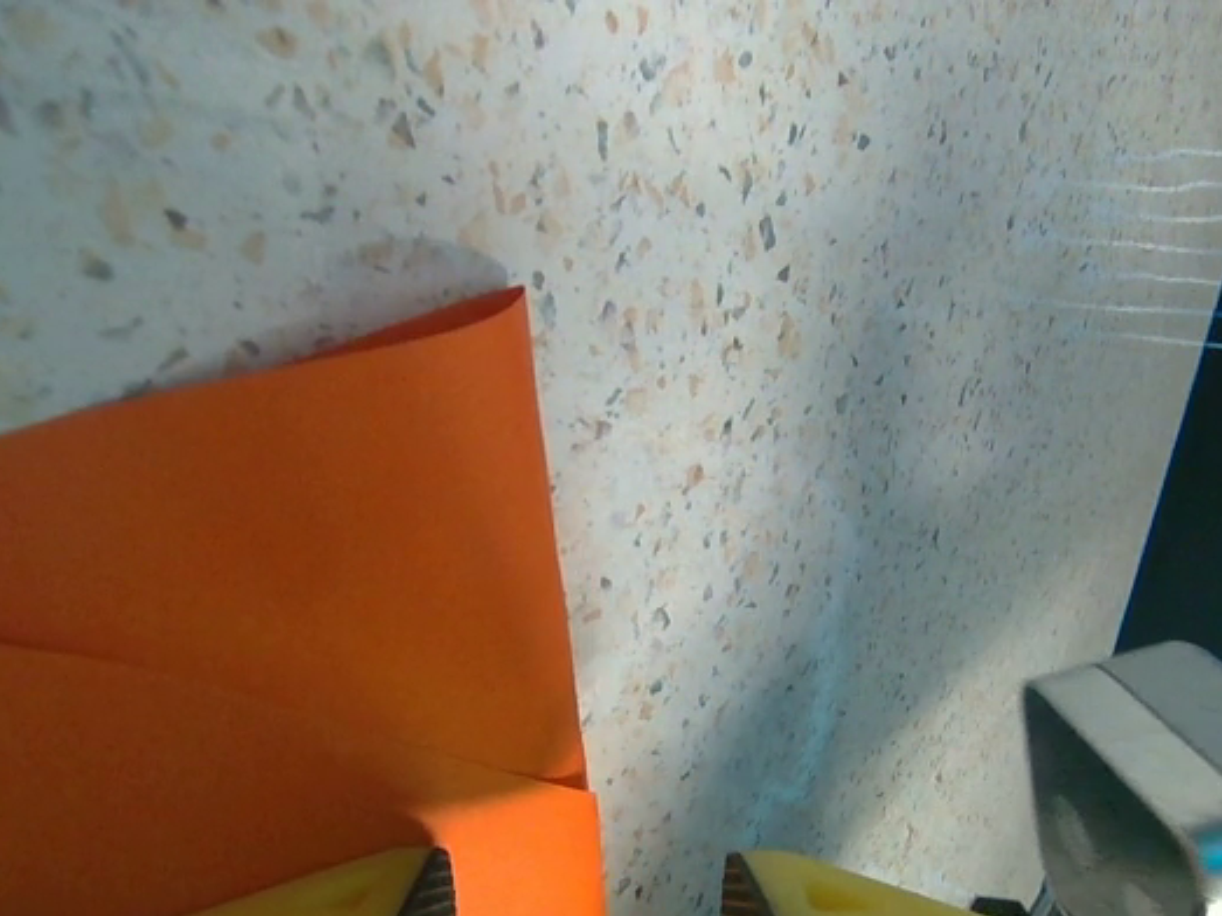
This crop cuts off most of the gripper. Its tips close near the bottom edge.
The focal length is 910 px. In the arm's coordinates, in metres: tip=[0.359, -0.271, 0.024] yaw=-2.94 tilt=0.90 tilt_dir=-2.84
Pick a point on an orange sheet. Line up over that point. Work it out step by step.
Orange sheet: at (176, 653)
Where the gripper would land: (493, 840)
Offset right in the image ≈ -0.030 m
Offset up in the image ≈ 0.036 m
Image right, in the arm's axes = (cos(yaw), sin(yaw)) = (cos(-2.94), sin(-2.94)) = (-0.980, -0.200)
Image up, in the arm's axes = (-sin(yaw), cos(yaw)) = (0.200, -0.980)
Move = offset right × image right + offset up × image up = -0.030 × (-0.980, -0.200) + 0.036 × (0.200, -0.980) = (0.037, -0.029) m
Target = tip + move = (0.359, -0.271) + (0.037, -0.029) = (0.396, -0.300) m
Length of the move = √(0.037² + (-0.029)²) = 0.047 m
Lined up already (within 0.02 m)? 0.047 ≥ 0.02, so no
